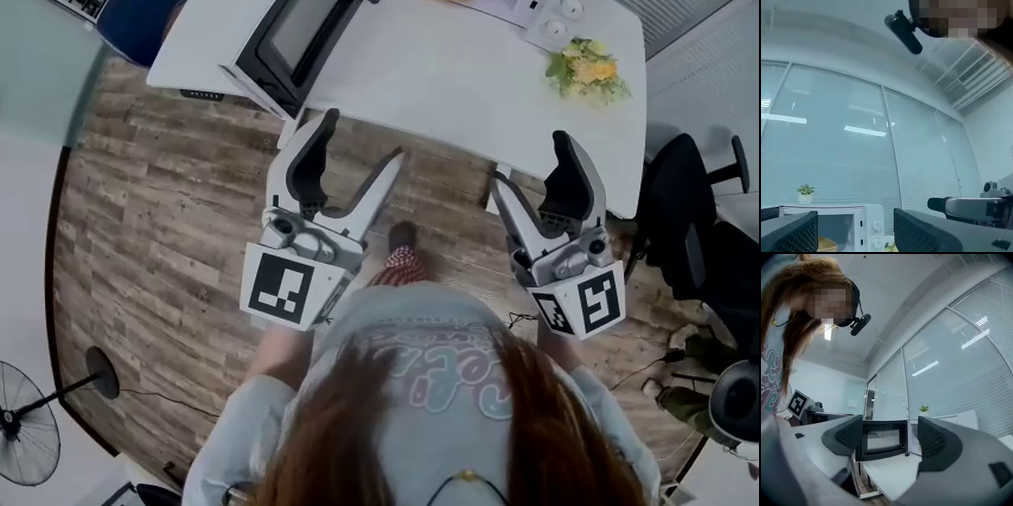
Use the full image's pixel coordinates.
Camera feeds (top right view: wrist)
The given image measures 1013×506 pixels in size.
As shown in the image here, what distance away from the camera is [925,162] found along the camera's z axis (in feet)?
4.141

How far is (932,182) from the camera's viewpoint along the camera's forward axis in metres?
1.182

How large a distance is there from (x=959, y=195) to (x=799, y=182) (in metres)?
1.791

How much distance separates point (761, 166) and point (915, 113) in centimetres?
164.5

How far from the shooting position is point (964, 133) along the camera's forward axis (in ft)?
8.123

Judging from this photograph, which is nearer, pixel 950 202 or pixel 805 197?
pixel 950 202

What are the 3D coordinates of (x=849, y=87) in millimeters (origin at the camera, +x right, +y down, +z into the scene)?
(-367, -406, 1218)

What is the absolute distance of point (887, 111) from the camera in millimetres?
1320

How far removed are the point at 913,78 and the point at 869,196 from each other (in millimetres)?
2049

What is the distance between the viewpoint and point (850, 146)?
865mm

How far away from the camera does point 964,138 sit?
2.347m

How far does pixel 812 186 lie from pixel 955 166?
176.9 centimetres

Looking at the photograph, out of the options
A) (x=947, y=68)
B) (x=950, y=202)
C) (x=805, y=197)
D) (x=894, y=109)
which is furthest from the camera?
(x=947, y=68)

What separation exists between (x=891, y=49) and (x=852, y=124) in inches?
75.36

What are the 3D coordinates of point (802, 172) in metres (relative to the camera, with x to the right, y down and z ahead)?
(-0.502, 0.270, 0.578)

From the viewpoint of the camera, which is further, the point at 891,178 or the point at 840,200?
the point at 891,178

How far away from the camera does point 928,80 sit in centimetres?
265.0

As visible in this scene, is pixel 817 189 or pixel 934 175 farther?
pixel 934 175

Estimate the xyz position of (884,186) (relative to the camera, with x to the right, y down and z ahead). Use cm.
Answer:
(-0.5, 45.2, 84.7)

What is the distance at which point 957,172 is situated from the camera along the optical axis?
1.592m

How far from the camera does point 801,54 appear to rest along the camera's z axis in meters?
1.104

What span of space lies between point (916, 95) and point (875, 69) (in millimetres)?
704

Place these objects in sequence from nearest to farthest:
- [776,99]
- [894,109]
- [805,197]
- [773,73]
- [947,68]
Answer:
1. [805,197]
2. [776,99]
3. [773,73]
4. [894,109]
5. [947,68]
